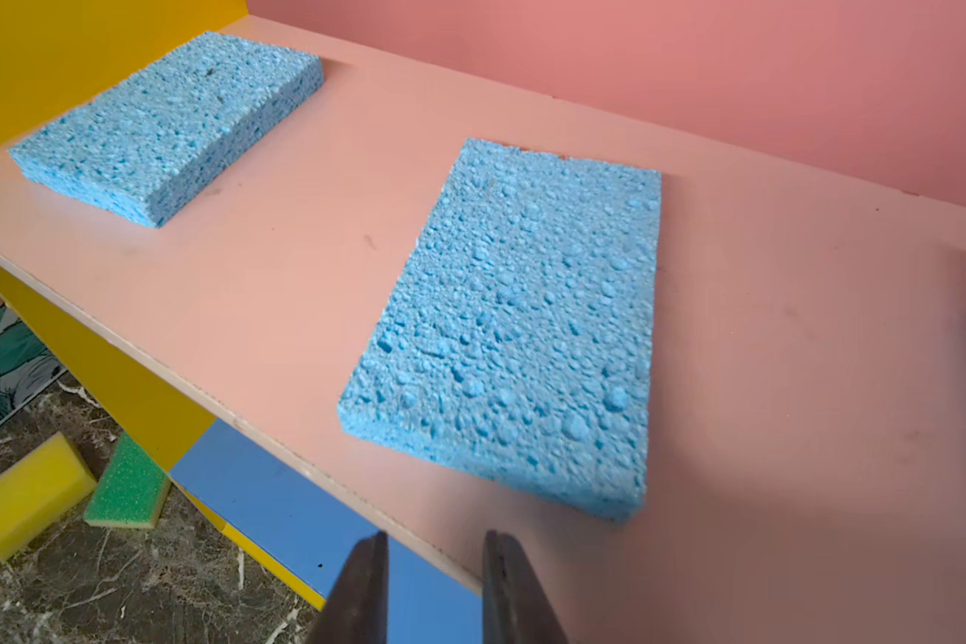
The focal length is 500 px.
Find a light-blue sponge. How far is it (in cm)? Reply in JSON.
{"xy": [134, 150], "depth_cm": 19.9}
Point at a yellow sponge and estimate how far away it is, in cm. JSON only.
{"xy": [46, 482], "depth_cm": 51.8}
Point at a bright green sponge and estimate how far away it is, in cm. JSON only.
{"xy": [129, 495], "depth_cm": 51.8}
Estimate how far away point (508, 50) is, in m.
0.47
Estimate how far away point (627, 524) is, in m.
0.12
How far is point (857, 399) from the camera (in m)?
0.14
